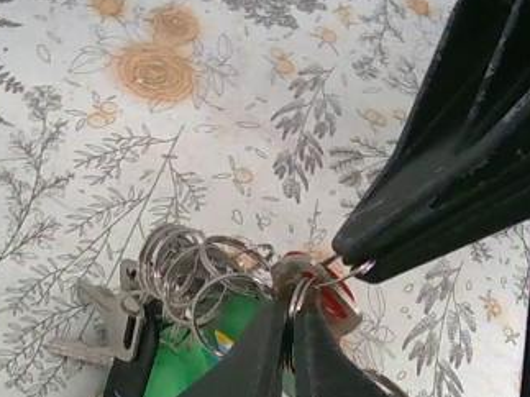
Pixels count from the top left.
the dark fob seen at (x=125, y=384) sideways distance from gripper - 2.4 in to the left
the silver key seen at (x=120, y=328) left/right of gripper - left
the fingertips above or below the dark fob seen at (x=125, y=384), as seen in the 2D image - above
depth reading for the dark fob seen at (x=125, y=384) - 9.4 in
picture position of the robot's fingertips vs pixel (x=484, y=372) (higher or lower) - higher
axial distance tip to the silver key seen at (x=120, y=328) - 1.8 in
